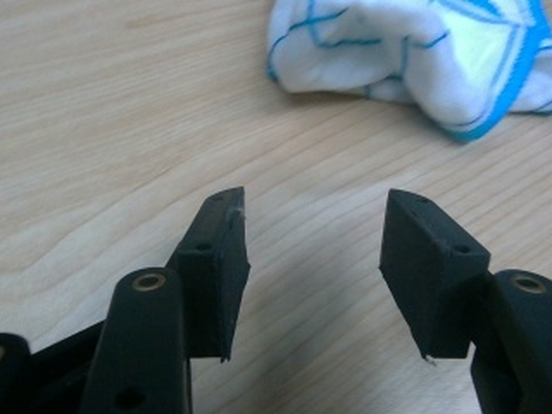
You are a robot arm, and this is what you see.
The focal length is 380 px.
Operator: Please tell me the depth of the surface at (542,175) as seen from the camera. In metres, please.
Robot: Roughly 0.151 metres from the viewpoint.
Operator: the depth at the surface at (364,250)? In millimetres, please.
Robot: About 132 millimetres from the camera.
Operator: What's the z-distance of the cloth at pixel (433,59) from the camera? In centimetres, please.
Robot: Maybe 13.9 centimetres.
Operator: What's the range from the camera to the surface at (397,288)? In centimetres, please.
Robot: 9.3 centimetres, roughly.
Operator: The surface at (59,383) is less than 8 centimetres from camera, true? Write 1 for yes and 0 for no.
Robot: 1
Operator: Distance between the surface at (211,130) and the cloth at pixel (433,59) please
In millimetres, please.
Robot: Close to 91 millimetres.
